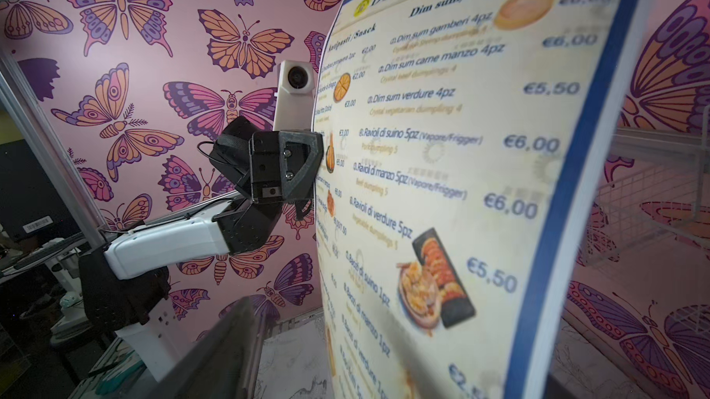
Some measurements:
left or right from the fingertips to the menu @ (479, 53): right
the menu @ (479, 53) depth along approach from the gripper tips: 0.023 m
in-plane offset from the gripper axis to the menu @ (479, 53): 0.037 m to the right; 0.080 m up
